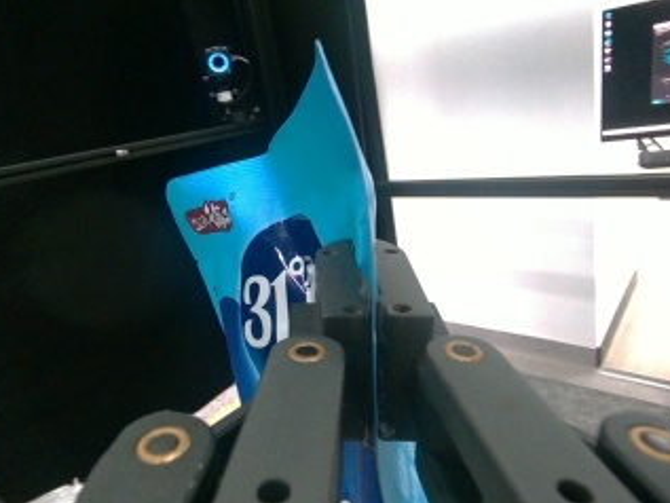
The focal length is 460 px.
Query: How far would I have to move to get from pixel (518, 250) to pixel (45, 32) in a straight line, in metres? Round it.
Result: about 1.60 m
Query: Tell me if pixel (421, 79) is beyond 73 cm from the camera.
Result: yep
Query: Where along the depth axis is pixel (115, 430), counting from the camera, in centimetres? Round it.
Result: about 132 cm
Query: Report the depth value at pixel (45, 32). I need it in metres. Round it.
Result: about 1.09 m
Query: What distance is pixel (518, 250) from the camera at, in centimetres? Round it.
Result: about 170 cm
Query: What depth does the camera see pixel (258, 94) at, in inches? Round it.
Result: about 58 in
